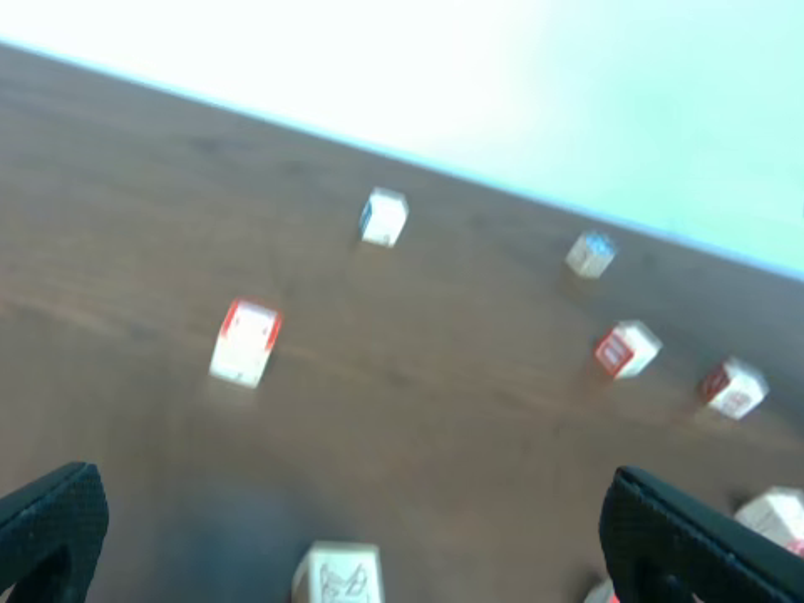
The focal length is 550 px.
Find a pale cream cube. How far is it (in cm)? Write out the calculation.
Pixel: (340, 575)
Edge pixels: (295, 572), (381, 572)
Apparent size = 381 - 295 = 86 px
Physical size ~ 3.6 cm
Distance from the camera = focal length * physical size / apparent size = 550 * 3.6 / 86 = 23.0 cm
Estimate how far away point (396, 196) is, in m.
0.563
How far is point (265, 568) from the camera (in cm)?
24.6
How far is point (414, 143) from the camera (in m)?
0.648
